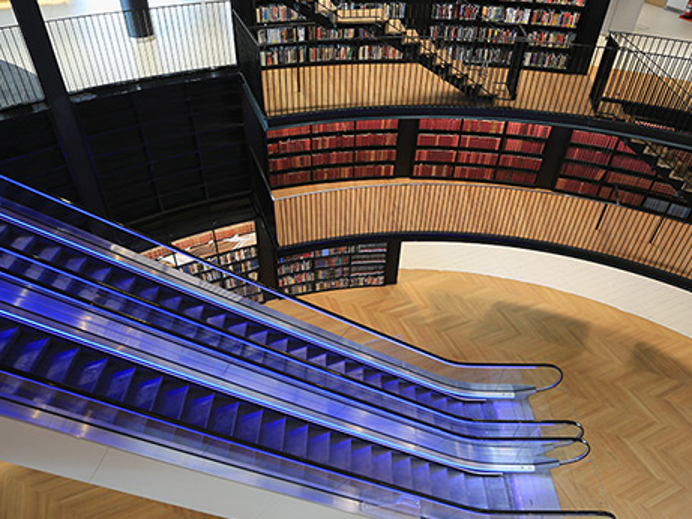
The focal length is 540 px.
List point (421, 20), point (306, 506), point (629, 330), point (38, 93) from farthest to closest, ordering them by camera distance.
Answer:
point (629, 330) > point (421, 20) > point (38, 93) > point (306, 506)

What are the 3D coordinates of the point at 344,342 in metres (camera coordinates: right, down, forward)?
(-0.02, 1.17, 7.88)

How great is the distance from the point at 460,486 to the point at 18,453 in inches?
200

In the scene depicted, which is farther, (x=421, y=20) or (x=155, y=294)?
(x=421, y=20)

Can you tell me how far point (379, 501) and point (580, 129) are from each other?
6.16 meters

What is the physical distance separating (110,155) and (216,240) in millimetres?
2439

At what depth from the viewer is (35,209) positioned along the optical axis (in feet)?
21.0

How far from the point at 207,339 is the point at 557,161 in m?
6.71

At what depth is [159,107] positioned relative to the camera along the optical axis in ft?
26.7

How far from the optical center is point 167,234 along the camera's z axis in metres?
9.08

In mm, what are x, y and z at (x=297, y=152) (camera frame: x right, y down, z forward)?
(-848, -1909, 9510)

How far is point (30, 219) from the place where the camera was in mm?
6199

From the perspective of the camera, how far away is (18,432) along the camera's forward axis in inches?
178

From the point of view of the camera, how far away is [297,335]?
7533 millimetres

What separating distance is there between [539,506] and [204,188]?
22.8 ft

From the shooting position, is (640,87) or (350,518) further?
(640,87)

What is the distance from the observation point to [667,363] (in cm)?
945

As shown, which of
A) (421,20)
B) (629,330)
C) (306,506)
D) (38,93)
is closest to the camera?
(306,506)

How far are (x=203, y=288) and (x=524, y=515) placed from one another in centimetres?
493

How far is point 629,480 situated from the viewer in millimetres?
7871

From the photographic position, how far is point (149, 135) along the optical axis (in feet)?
27.2

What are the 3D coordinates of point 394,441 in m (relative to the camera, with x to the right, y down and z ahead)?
(0.58, 2.19, 6.75)

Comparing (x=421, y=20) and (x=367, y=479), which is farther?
(x=421, y=20)
